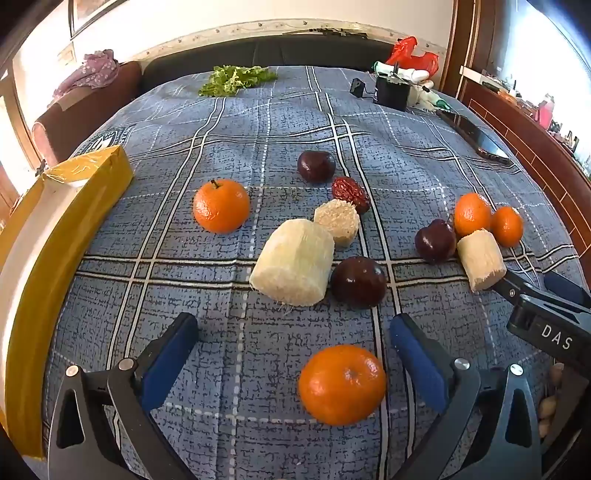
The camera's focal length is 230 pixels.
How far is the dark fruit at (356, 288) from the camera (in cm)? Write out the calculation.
True size ≈ 2.5 cm
Edges: (349, 305), (369, 258)
Size in pixels = √((369 − 349)² + (305 − 258)²) = 51 px
Distance = focal length × true size ÷ size in pixels = 230 × 2.5 ÷ 51 = 11.3 cm
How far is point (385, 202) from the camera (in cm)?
16.5
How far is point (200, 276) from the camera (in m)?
0.128
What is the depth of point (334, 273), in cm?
11.2
